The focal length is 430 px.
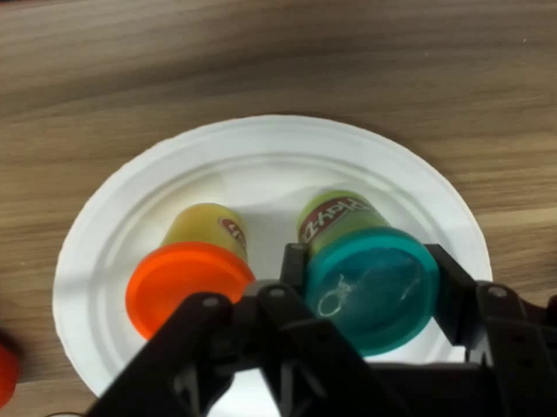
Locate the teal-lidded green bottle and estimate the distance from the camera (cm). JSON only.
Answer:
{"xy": [362, 255], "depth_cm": 14.5}

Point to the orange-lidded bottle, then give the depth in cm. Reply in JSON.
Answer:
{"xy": [192, 263], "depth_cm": 15.8}

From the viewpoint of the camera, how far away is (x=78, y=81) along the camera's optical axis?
17.6 cm

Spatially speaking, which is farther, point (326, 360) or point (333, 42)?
point (333, 42)

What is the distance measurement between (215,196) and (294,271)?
7.7 centimetres

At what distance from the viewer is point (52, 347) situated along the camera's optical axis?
0.243m

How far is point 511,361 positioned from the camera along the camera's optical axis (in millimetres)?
87

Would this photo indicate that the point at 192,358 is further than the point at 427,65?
No

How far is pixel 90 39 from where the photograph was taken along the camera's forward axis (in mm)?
168

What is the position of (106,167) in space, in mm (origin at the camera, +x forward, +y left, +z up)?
(194, 78, 19)

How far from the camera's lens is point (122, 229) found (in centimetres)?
19.5

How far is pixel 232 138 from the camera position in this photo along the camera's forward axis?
0.179 meters

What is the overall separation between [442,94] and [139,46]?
0.128m

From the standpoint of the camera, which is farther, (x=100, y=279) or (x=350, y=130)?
(x=100, y=279)

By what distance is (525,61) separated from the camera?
0.180 meters

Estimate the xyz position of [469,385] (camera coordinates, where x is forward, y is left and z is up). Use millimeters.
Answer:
(89, -40, -38)

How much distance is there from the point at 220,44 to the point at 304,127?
0.154 feet

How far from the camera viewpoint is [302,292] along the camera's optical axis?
138 mm

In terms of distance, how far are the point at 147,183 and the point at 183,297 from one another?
0.053m

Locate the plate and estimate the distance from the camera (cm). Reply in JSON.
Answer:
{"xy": [272, 136], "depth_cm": 17.9}
